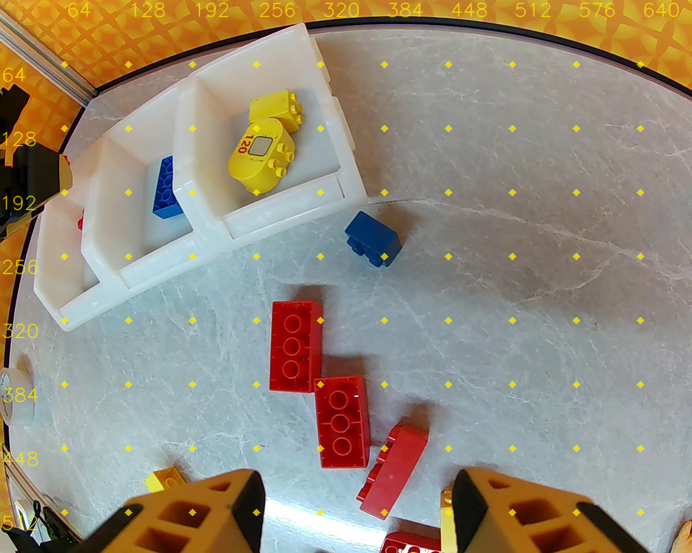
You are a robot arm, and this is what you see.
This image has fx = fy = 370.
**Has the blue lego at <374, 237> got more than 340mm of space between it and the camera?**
No

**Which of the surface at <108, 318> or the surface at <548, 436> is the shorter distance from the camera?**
The surface at <548, 436>

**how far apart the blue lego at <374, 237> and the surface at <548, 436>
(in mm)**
192mm

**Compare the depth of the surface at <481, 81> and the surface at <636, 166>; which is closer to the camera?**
The surface at <636, 166>

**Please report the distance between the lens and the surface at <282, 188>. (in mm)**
305mm

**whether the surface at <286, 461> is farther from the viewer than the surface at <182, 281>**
No

